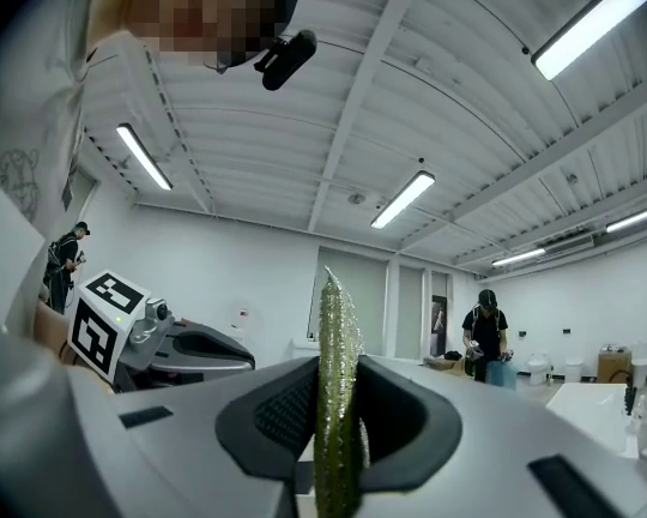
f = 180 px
The range from the camera to the spot at pixel [328, 223] is 3.35 meters.
A straight line from the spot at pixel [264, 296] to the spot at pixel [180, 215] would be 2.36 meters long.
By my estimate, the spot at pixel [180, 215] is 3.11 meters from the camera.
